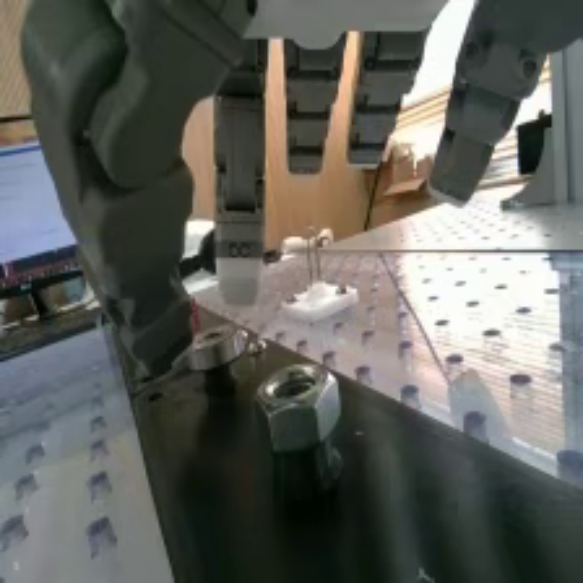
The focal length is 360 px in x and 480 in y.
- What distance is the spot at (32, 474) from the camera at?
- Roughly 14cm.
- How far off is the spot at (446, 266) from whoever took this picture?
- Estimated at 25cm.
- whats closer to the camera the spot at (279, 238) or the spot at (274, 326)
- The spot at (274, 326), I think.
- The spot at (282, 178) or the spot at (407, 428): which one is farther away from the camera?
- That's the spot at (282, 178).
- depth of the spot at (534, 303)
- Estimated at 16cm.
